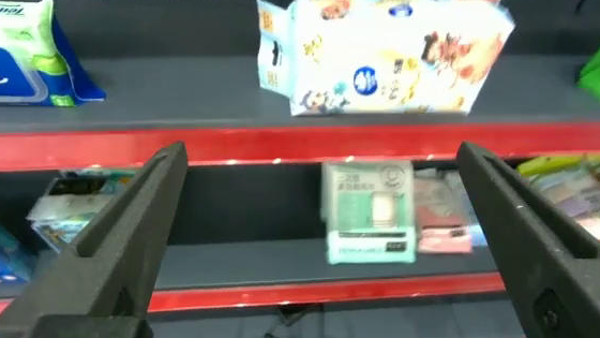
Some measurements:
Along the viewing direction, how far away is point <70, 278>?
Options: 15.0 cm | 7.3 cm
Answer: 7.3 cm
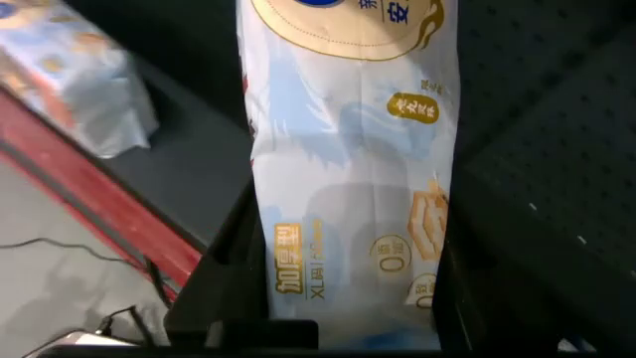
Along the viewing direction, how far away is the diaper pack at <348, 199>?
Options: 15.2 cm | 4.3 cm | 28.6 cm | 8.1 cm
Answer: 8.1 cm
